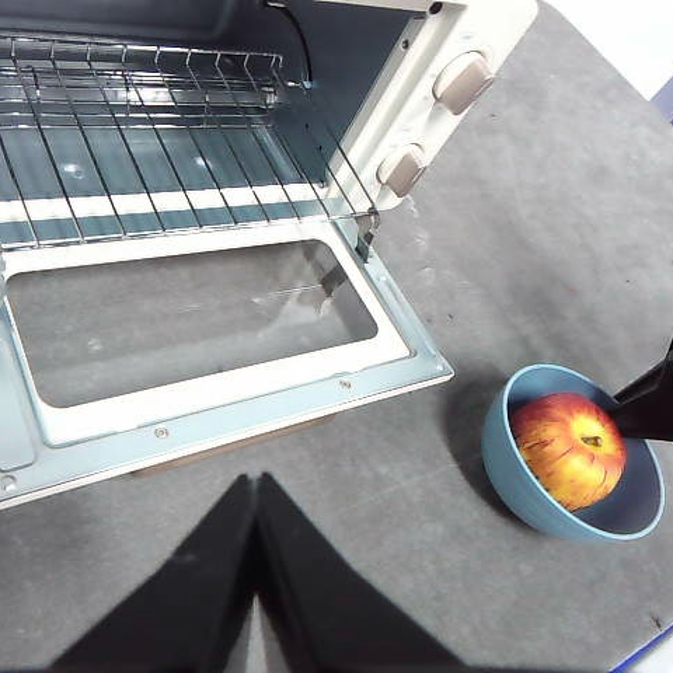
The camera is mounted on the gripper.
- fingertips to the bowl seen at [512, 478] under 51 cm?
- Yes
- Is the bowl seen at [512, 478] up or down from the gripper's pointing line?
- Down
